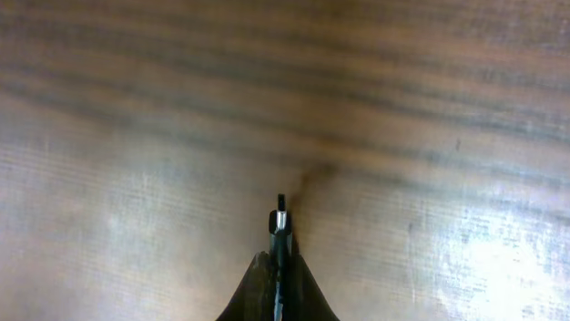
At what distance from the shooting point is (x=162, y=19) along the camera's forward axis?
0.252 feet

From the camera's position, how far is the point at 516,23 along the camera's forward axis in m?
0.061

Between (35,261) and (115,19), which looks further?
(35,261)

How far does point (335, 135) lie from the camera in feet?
0.260

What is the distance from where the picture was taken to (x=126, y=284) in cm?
12.4

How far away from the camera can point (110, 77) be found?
87 mm

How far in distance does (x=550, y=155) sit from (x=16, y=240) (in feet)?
0.638

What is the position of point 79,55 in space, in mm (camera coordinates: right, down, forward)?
(-61, -31, 86)

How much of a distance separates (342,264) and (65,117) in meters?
0.103

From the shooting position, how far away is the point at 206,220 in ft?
0.330

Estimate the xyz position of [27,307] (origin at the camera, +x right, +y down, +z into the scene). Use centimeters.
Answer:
(-13.2, 7.5, 15.0)

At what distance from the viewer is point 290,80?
0.076 m

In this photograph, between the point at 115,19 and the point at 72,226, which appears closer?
the point at 115,19

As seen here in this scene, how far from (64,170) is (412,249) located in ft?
0.400

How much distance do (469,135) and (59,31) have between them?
11.6cm

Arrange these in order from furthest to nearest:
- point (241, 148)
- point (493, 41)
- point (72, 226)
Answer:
1. point (72, 226)
2. point (241, 148)
3. point (493, 41)

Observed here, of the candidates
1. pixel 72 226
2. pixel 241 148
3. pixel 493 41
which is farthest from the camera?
pixel 72 226

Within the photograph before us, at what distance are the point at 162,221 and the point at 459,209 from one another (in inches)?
3.74

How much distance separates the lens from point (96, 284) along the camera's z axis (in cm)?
12.9

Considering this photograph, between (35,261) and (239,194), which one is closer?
(239,194)

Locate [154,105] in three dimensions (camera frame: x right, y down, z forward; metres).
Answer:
(-0.039, -0.016, 0.088)

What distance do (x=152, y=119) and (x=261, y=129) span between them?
1.36 inches

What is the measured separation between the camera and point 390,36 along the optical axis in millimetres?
67
